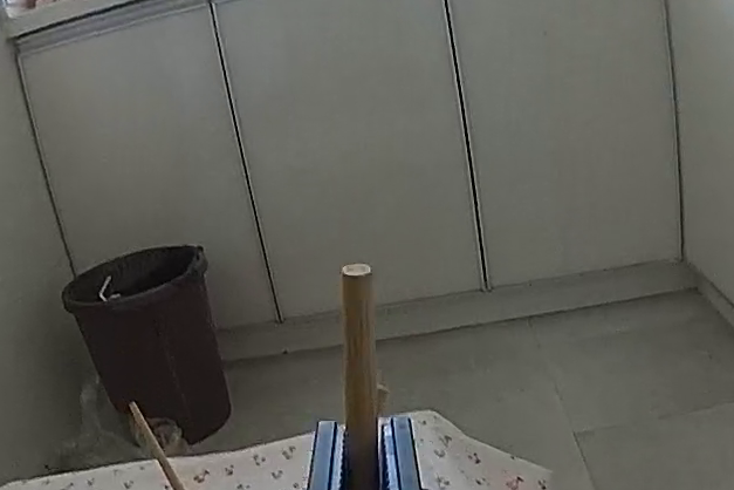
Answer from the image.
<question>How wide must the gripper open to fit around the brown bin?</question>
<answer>21.5 cm.</answer>
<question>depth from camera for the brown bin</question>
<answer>108.2 cm.</answer>
